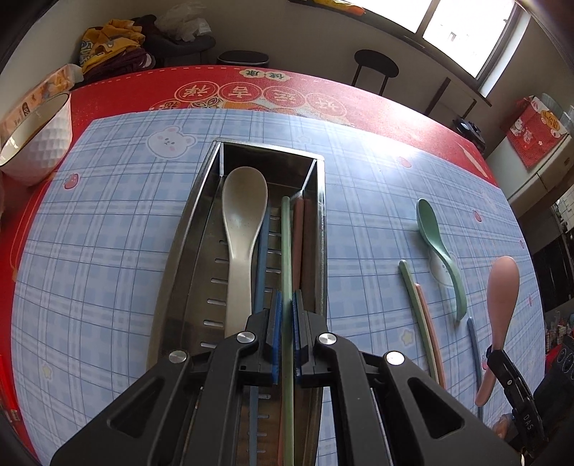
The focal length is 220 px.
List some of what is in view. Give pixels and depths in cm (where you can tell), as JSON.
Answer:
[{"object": "blue chopstick", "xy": [261, 258], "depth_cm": 16.7}, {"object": "beige spoon", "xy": [242, 229], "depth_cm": 15.8}, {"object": "green chopstick", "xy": [286, 244], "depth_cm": 14.6}, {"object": "blue checked cloth", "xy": [107, 222], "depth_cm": 15.5}, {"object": "steel utensil tray", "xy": [187, 229], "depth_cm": 12.8}, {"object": "white bowl", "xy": [39, 140]}]

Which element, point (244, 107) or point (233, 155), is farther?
point (244, 107)

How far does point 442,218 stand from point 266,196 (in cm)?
24.6

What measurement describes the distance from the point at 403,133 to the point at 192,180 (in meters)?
0.376

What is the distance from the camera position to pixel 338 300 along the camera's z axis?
0.554ft

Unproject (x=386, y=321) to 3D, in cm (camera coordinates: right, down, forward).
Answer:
(8.8, 7.1, 16.8)

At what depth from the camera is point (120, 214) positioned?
6.35 inches

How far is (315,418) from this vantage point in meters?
0.090

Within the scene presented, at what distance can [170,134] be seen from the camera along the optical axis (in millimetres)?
219

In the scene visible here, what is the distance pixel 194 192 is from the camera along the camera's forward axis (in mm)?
141

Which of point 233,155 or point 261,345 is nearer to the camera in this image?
point 261,345

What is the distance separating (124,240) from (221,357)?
0.149 meters

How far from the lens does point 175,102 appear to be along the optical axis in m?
0.255

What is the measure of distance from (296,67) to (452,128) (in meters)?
0.989

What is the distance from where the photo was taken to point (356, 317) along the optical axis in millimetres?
165

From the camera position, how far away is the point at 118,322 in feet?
0.401

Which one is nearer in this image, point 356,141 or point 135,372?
point 135,372

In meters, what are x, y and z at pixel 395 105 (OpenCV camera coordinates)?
(0.266, -0.322, 0.415)
